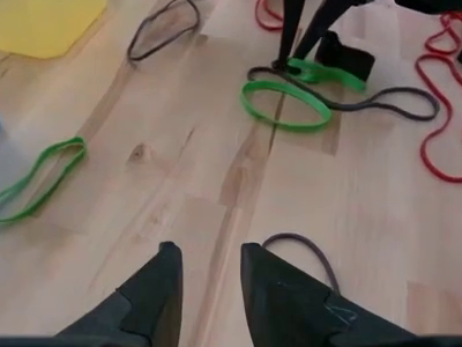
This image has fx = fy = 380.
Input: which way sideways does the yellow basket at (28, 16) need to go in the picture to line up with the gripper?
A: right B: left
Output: A
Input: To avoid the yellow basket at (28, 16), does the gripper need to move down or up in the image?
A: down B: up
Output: A
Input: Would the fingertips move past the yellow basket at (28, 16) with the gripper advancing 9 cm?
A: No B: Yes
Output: A
